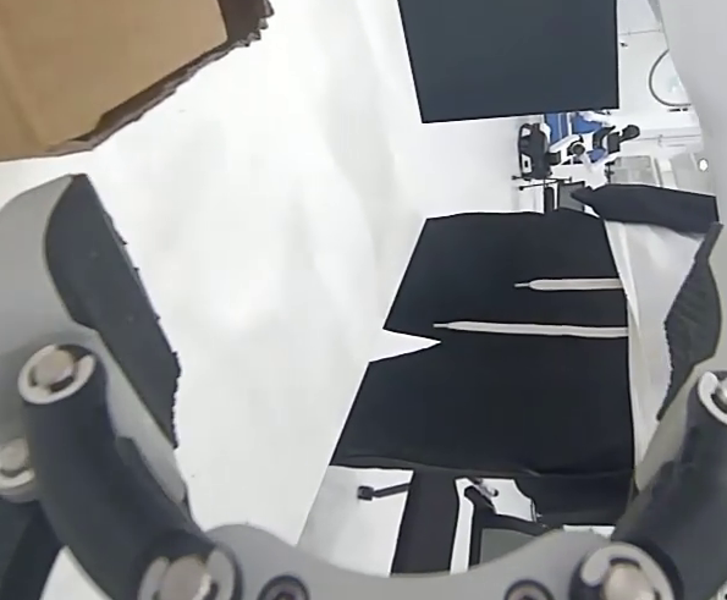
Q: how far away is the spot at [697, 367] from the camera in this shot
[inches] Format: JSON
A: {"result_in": 3.4}
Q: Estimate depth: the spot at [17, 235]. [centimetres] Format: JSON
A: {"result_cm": 8.8}
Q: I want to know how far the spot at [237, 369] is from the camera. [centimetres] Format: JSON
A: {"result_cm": 28.7}
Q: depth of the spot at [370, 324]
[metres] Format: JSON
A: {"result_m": 0.444}
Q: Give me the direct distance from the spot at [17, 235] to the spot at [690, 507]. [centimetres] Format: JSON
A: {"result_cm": 9.7}
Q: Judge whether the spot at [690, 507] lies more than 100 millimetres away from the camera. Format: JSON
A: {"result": false}
